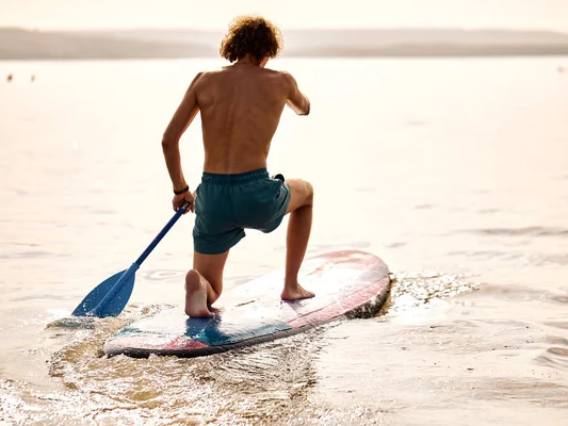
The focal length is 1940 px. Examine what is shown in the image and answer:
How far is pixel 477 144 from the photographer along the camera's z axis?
31800 millimetres

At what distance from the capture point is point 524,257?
13454mm

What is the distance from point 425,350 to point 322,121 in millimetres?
35411

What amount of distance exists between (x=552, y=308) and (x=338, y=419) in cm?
361

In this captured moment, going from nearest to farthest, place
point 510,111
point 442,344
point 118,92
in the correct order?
point 442,344 → point 510,111 → point 118,92

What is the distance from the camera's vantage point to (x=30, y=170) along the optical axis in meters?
24.0

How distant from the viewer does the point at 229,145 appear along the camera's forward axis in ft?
30.5

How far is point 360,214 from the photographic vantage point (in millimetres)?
17388

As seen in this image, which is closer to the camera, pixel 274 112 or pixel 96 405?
pixel 96 405

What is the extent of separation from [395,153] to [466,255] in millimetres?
15189

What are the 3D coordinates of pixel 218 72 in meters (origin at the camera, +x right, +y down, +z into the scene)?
(-0.31, -0.67, 9.31)

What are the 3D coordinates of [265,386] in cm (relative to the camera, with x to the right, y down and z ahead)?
(-8, 72, 809)

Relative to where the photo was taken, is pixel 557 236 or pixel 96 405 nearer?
pixel 96 405

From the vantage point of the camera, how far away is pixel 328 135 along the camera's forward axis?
120 feet

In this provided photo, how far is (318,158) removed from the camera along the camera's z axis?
28092 millimetres

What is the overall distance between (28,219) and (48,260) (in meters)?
3.24

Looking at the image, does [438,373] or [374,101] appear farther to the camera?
[374,101]

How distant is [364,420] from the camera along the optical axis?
24.4ft

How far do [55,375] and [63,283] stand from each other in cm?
377

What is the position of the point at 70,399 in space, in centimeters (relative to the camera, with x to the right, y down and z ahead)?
(-85, 75, 778)

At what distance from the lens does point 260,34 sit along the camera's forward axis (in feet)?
30.9

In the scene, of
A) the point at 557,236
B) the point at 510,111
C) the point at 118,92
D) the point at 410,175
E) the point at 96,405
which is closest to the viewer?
the point at 96,405

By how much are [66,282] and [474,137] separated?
22630 millimetres
